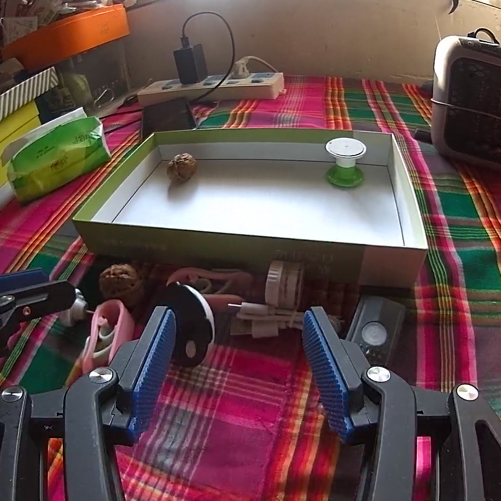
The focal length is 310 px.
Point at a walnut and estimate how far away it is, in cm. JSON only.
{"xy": [182, 167], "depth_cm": 27.5}
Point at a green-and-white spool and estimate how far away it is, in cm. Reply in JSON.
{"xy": [346, 162], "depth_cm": 24.1}
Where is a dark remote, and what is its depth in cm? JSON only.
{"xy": [376, 332], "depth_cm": 13.5}
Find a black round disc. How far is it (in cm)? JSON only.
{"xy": [190, 327], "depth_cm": 15.3}
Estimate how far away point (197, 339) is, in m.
0.149
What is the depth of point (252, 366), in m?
0.154
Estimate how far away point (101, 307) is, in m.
0.174
